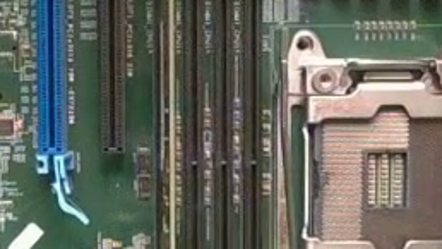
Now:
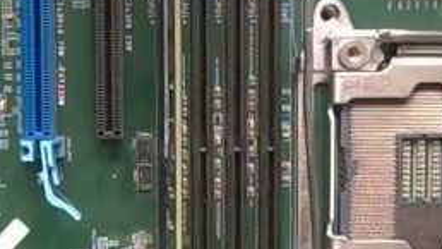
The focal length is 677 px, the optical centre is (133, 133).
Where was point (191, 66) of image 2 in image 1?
[183, 90]
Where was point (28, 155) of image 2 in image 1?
[43, 168]
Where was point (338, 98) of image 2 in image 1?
[311, 118]
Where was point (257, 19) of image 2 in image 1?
[242, 49]
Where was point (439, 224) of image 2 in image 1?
[400, 227]
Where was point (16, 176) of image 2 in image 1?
[32, 185]
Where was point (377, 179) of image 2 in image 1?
[346, 188]
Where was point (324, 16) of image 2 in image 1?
[300, 46]
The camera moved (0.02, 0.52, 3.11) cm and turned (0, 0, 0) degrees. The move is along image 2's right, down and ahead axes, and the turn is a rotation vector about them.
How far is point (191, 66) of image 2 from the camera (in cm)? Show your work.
Same point in image 1: (183, 90)
Lens distortion: small
Corrected for the turn = (183, 90) rotated by (0, 0, 0) degrees = (183, 90)
Disparity in y = 90 - 66 = 24 px
Pixels from centre = 90 - 133 = -43 px
Depth = (focal length * move down - pixels from centre * move ahead) / disparity = (677 * 0.52 - (-43) * 3.11) / 24 = (352.04 - (-133.73)) / 24 = 485.77 / 24 = 20.2 cm
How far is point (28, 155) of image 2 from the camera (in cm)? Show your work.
Same point in image 1: (43, 168)
Lens distortion: small
Corrected for the turn = (43, 168) rotated by (0, 0, 0) degrees = (43, 168)
Disparity in x = 43 - 28 = 15 px
Pixels from centre = 43 - 133 = -90 px
Depth = (focal length * move right - pixels from centre * move ahead) / disparity = (677 * 0.02 - (-90) * 3.11) / 15 = (13.54 - (-279.9)) / 15 = 293.44 / 15 = 19.6 cm
